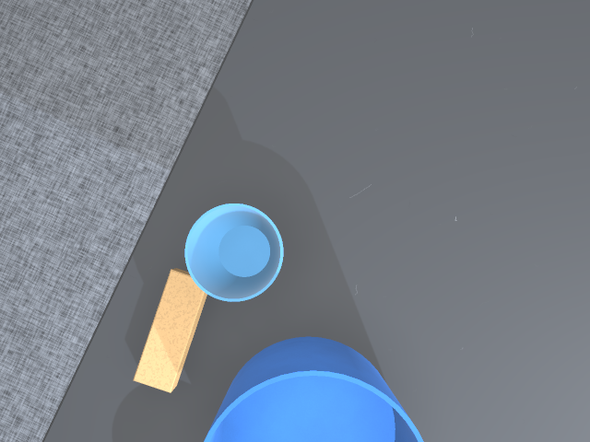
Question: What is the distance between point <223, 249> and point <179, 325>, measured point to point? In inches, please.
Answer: Approximately 2 in

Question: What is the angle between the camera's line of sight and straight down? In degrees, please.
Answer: Approximately 3 deg

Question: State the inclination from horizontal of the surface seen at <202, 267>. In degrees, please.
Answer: Approximately 84 deg

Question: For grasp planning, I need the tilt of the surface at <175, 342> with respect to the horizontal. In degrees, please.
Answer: Approximately 0 deg

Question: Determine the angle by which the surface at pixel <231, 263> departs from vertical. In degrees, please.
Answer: Approximately 90 deg

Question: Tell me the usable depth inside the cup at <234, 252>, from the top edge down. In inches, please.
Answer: Approximately 2 in

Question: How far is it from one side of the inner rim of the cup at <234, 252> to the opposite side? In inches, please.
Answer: Approximately 2 in

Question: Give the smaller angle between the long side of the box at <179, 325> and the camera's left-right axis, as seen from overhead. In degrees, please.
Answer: Approximately 72 deg

